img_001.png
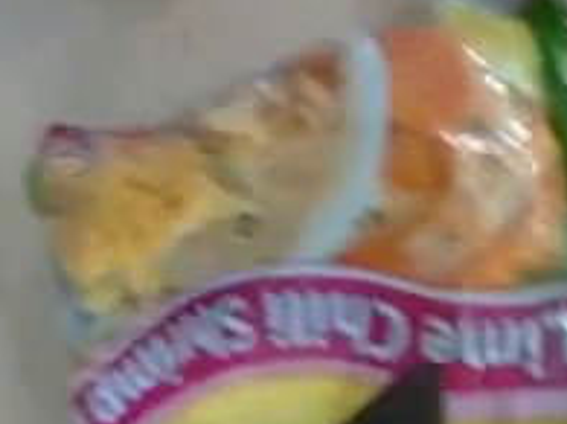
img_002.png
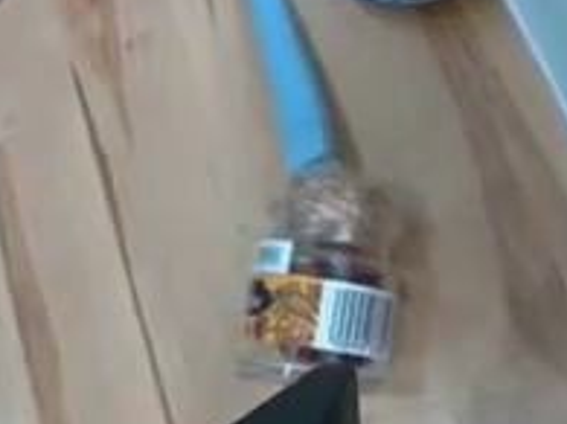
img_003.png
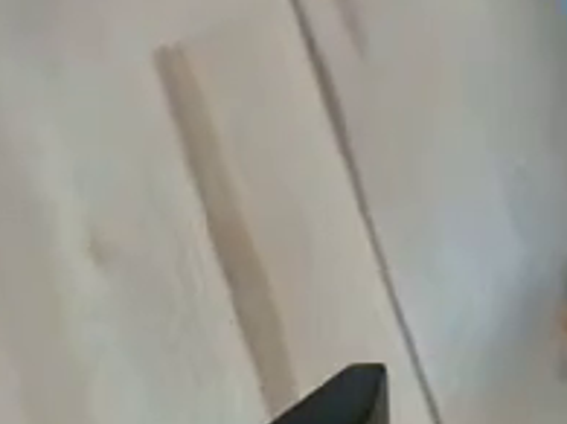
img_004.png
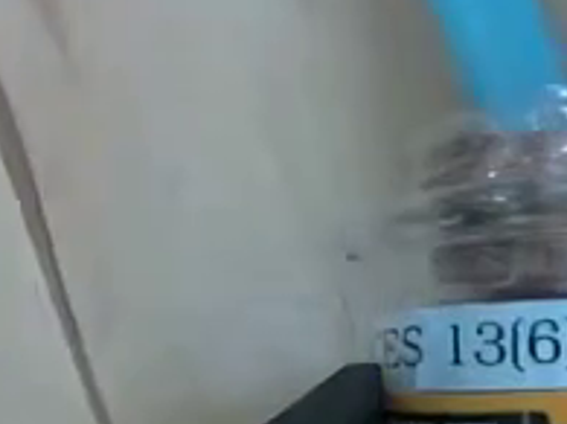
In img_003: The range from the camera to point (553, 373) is 23.0cm.
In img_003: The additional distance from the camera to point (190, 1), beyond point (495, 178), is 3.8cm.
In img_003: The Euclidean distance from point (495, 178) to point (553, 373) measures 5.2cm.
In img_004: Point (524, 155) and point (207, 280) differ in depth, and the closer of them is point (524, 155).
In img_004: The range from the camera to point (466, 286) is 10.2cm.
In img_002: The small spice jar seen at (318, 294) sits 24.9cm from the camera.
